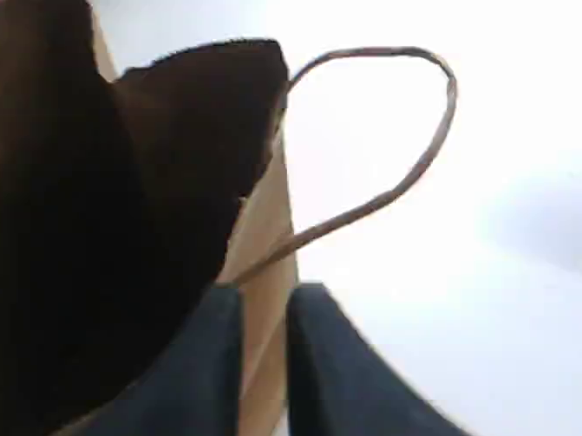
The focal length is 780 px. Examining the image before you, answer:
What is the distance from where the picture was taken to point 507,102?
63.4cm

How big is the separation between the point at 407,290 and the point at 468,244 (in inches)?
2.29

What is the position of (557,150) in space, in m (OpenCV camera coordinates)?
(0.200, -0.052, 0.598)

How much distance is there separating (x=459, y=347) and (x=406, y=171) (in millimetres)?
147

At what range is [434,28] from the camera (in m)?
0.700

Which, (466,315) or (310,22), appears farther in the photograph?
(310,22)

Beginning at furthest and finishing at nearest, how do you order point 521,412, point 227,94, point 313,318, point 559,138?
point 559,138, point 521,412, point 227,94, point 313,318

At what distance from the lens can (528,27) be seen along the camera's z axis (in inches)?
27.26

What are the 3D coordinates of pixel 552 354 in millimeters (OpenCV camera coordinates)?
(158, 82, 493)

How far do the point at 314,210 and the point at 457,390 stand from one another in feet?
0.534

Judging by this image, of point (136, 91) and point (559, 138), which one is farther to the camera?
point (559, 138)

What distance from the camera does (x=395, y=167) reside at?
59.4 centimetres

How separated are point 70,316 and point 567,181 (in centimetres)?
35.9

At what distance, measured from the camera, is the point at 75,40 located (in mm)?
358

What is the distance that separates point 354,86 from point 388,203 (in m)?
0.136

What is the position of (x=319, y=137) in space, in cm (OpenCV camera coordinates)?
(2.3, -6.4, 61.9)

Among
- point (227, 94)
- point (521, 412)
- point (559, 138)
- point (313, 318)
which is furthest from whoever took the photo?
point (559, 138)

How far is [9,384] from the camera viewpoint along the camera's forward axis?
0.437 m

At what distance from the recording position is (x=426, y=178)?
586 millimetres

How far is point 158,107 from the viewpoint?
0.355m

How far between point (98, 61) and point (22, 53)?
36 millimetres

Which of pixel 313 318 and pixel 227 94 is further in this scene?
pixel 227 94

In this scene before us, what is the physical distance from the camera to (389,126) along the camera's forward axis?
0.623m
